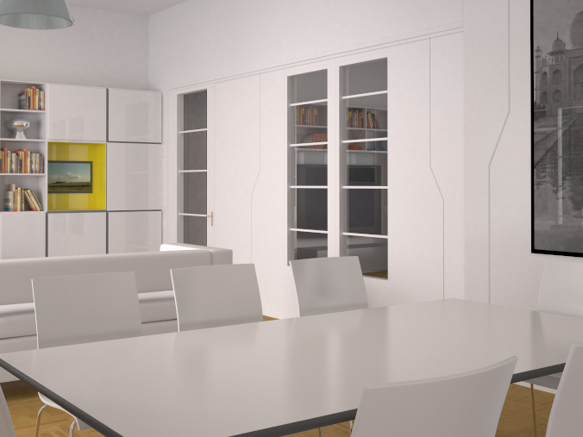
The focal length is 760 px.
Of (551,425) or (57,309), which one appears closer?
(551,425)

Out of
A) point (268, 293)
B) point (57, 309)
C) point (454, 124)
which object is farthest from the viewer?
point (268, 293)

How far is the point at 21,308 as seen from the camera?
4.85m

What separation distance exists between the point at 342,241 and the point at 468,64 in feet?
6.85

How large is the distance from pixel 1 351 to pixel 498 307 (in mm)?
2880

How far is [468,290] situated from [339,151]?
6.18 ft

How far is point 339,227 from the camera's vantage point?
6839 mm

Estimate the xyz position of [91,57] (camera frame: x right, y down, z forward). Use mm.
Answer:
(-2458, -1985, 9199)

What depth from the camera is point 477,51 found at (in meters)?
5.38

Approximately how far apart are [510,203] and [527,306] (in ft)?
2.23

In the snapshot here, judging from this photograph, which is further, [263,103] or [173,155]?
[173,155]

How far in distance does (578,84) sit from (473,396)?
3.56 m

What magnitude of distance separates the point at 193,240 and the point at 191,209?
1.28ft

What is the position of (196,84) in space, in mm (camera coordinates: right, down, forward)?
(-1097, -1550, 8693)

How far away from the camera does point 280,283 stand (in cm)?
755

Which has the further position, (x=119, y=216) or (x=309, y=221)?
(x=119, y=216)

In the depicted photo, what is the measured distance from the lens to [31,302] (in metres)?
4.67

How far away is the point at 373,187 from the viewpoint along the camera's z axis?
257 inches

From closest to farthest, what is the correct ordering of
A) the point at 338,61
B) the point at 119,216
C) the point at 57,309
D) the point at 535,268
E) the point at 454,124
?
1. the point at 57,309
2. the point at 535,268
3. the point at 454,124
4. the point at 338,61
5. the point at 119,216

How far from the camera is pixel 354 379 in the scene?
2403 millimetres

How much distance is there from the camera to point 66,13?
4.17 meters

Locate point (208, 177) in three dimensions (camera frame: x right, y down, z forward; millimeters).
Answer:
(-938, -466, 8561)

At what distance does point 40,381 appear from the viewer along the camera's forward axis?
7.61 ft
